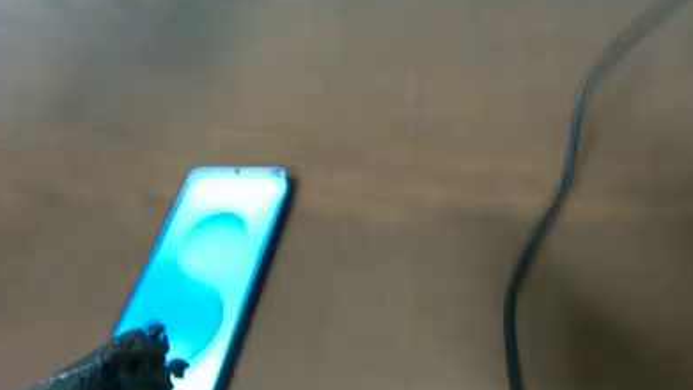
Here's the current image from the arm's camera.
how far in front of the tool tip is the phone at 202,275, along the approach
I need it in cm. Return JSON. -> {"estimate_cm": 19}
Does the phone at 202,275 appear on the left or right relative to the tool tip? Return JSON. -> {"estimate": "left"}
